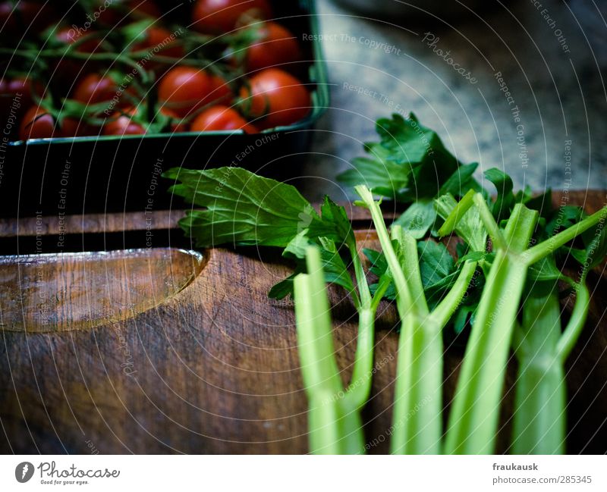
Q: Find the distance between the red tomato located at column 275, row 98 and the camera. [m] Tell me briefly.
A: Close to 0.470m.
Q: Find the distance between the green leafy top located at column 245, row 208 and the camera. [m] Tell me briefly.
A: Close to 0.417m.
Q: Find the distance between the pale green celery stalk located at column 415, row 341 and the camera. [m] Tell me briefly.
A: Close to 0.383m.
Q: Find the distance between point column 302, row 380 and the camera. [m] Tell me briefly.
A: Close to 0.385m.
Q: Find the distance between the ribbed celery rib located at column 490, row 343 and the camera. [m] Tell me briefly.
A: Close to 0.381m.
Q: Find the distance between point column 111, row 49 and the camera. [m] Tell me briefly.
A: Close to 0.484m.
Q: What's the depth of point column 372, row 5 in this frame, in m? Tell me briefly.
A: The depth is 0.575m.
